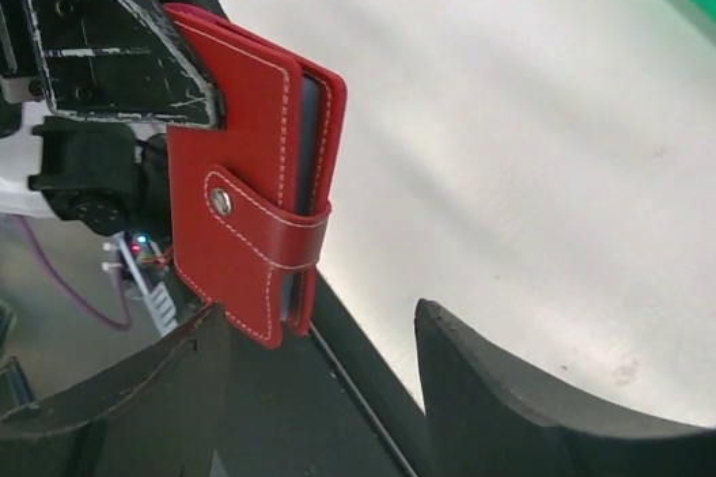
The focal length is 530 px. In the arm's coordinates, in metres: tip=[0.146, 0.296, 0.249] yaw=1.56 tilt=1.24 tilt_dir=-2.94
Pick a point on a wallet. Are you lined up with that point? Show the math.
Wallet: at (249, 181)
Going straight down, the gripper lands at: (513, 368)
Gap right in the picture ~ -0.022 m
Gap up in the picture ~ 0.042 m
Picture right, in the arm's axes = (cos(yaw), sin(yaw)) = (cos(1.56), sin(1.56)) = (0.011, 1.000)
Picture up, in the arm's axes = (-sin(yaw), cos(yaw)) = (-1.000, 0.011)
Move = gap right * picture right + gap up * picture up = -0.022 * (0.011, 1.000) + 0.042 * (-1.000, 0.011) = (-0.042, -0.022) m
New position = tip + move = (0.146, 0.296) + (-0.042, -0.022) = (0.104, 0.274) m
Distance to move = sqrt((-0.042)**2 + (-0.022)**2) = 0.047 m
Lined up (within 0.02 m)? 0.047 >= 0.02, so no
